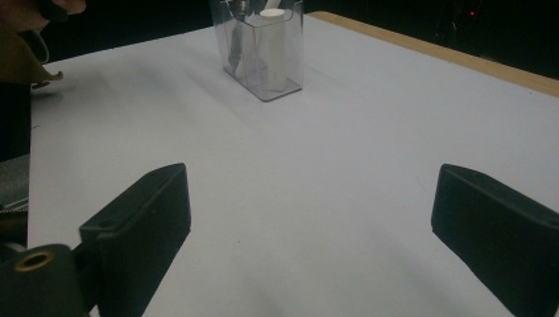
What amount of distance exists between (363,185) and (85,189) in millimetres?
236

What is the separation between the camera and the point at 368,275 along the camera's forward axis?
175mm

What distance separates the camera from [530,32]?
1.453 m

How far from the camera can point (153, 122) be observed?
31.9 cm

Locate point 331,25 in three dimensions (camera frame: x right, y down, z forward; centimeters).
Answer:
(10.1, -25.7, 55.4)

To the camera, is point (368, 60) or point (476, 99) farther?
point (368, 60)

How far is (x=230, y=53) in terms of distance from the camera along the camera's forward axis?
0.364 m

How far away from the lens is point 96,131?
12.23 inches

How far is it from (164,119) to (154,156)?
0.066 meters

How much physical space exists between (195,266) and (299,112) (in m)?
0.197

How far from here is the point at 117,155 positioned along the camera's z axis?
279 millimetres

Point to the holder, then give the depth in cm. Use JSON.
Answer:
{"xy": [264, 53], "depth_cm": 30.6}

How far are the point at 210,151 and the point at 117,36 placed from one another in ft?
1.601

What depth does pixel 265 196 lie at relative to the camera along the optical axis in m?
0.229

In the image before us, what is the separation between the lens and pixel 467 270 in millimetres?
174

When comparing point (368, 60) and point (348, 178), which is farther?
point (368, 60)

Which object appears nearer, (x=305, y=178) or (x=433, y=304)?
(x=433, y=304)

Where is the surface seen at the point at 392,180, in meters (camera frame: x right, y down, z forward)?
(0.093, 0.018, 0.236)
